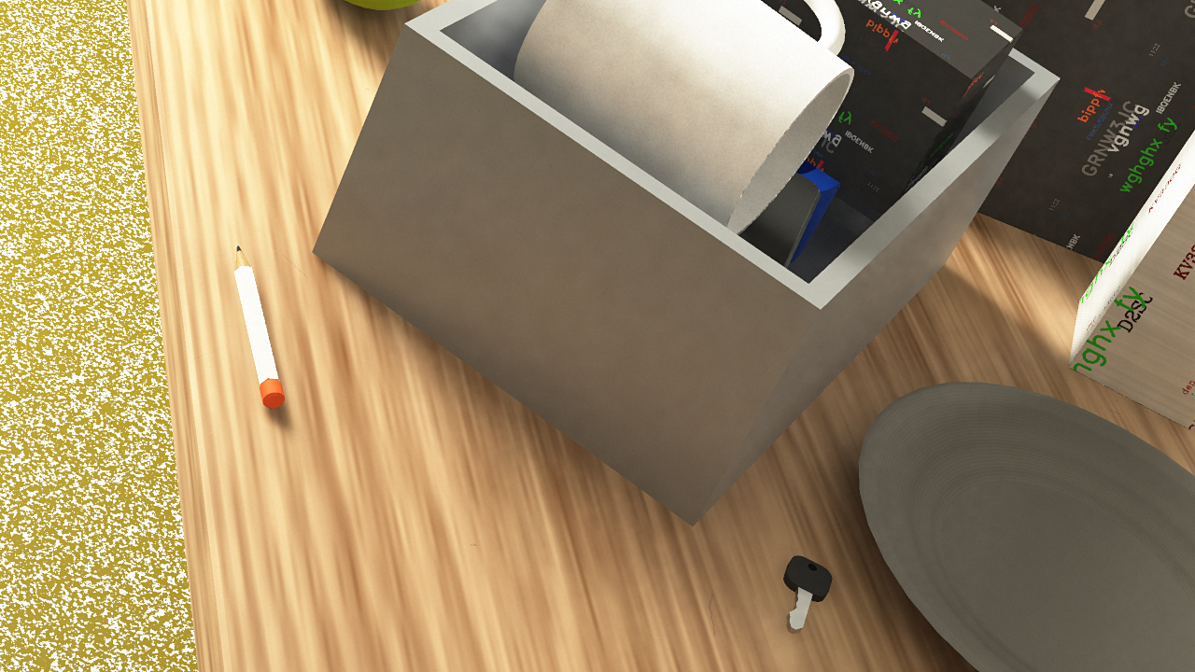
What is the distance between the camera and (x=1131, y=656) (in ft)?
3.114

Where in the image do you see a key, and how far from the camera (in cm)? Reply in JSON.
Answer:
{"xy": [805, 588], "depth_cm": 89.9}

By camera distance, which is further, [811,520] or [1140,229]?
[1140,229]

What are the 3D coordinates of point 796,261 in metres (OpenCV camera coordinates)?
(0.097, -0.036, 1.086)

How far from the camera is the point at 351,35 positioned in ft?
3.577

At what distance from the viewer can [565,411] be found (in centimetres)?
91.5

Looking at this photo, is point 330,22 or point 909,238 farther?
point 330,22

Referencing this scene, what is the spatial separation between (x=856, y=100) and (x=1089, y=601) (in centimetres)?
25.2

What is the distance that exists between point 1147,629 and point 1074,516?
6.7cm

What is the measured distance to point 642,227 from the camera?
2.829 ft

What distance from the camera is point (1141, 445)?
3.439 feet

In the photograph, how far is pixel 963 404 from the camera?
3.348 feet

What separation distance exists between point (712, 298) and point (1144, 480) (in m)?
0.287

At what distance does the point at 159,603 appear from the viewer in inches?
63.69

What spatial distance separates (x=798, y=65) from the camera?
2.915ft

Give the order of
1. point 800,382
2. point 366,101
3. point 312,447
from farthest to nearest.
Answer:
point 366,101 → point 800,382 → point 312,447

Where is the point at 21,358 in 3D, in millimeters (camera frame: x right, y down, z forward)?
(-453, 18, 1754)

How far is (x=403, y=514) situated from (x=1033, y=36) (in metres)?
0.470
